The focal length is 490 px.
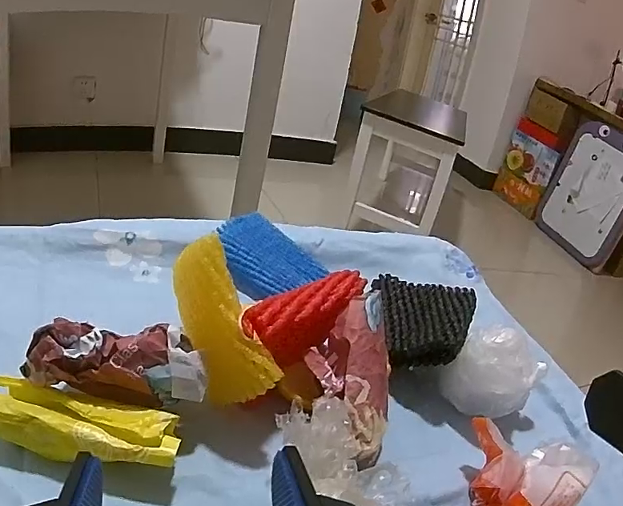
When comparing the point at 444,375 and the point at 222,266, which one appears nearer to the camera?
the point at 222,266

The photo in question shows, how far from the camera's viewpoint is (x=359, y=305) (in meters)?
0.264

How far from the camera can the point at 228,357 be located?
0.219m

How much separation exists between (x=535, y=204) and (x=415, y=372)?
2562 millimetres

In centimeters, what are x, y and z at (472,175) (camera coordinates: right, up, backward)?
(98.0, 48.1, -285.5)

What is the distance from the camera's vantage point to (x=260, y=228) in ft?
1.222

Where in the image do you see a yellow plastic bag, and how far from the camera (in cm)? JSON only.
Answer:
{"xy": [72, 424], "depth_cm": 18.3}

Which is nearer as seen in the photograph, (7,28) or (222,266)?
(222,266)

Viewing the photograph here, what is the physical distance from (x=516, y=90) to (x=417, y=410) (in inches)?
107.33

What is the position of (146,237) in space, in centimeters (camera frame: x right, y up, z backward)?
(-11.9, 1.3, -34.6)

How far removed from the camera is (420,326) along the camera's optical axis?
0.303 meters

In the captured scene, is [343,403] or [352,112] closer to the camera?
[343,403]

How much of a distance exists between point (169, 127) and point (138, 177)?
1.085 ft

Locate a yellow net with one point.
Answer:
[212,328]

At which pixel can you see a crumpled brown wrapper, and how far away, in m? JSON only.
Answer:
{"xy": [104, 356], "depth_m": 0.197}

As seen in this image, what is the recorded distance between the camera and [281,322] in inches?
9.12

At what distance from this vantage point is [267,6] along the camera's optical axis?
0.749 m

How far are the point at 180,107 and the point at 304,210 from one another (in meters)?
0.681

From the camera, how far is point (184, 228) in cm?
36.8

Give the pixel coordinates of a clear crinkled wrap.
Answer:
(332,472)

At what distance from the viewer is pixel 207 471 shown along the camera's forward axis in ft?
0.687

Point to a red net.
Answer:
(304, 316)

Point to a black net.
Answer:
(424, 320)
